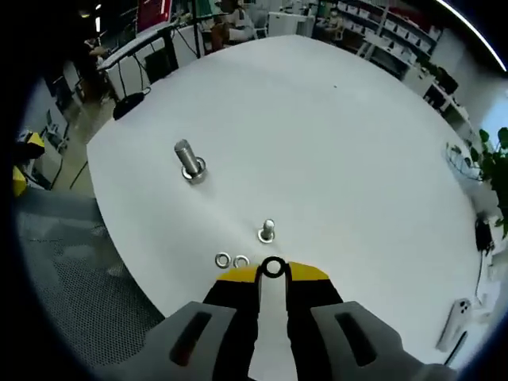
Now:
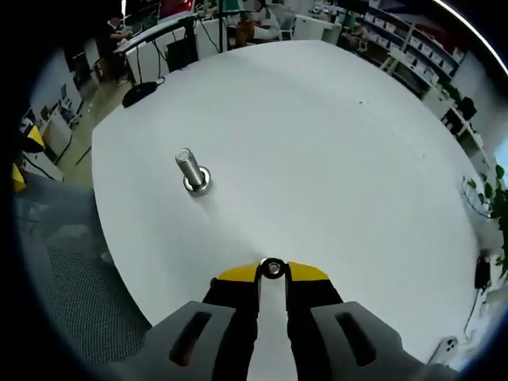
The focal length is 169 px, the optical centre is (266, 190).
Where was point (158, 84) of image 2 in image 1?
[145, 94]
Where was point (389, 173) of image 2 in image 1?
[372, 146]
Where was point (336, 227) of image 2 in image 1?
[326, 197]
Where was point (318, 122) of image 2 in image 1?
[299, 108]
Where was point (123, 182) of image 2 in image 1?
[123, 184]
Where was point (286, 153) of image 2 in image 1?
[271, 138]
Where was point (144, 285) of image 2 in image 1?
[152, 276]
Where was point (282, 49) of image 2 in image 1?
[259, 47]
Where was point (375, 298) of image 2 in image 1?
[376, 262]
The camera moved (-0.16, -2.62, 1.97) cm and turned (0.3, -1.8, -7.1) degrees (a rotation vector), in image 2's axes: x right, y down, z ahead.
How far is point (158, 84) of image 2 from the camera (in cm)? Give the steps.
In image 1: (145, 94)
Lens distortion: too large to triangulate
Depth ≈ 34.0 cm
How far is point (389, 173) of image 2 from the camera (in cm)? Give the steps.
In image 1: (372, 146)
Lens distortion: too large to triangulate
Depth ≈ 24.7 cm
